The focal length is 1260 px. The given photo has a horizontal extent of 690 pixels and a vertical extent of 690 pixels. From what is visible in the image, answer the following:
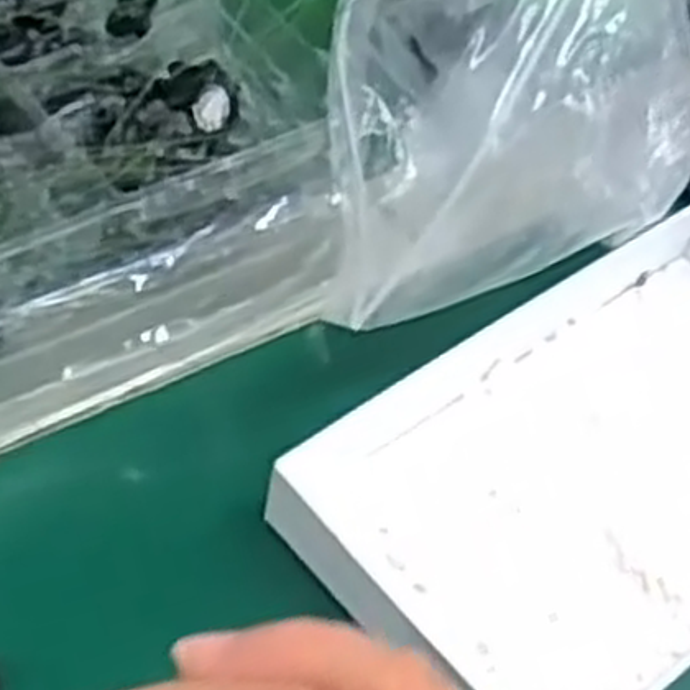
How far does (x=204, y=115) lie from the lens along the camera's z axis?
34.7 cm

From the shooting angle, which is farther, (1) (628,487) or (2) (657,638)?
(1) (628,487)

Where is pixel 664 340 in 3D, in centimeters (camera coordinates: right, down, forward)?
(9.9, -0.1, 38.8)

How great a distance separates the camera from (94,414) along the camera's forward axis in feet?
1.125

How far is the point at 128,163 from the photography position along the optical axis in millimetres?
344

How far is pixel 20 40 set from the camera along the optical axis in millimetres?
370

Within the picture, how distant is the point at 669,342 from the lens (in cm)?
38.8

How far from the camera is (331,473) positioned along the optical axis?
315 mm

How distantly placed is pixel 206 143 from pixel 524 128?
9.0cm

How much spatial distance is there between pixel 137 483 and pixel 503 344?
0.112 metres

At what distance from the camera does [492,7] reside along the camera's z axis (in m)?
0.316

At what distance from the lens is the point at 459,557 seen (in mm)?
321

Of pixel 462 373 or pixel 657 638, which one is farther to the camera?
pixel 462 373

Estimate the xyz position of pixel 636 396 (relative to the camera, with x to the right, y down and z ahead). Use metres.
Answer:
(0.087, 0.015, 0.372)

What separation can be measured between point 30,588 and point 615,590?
148 mm

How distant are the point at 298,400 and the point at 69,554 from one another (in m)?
0.076

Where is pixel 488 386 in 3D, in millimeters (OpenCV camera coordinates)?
(41, 12, 358)

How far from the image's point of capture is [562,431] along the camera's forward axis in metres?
0.357

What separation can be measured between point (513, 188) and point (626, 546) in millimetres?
101

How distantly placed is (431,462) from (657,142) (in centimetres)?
10.3

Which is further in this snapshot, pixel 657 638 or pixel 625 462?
pixel 625 462
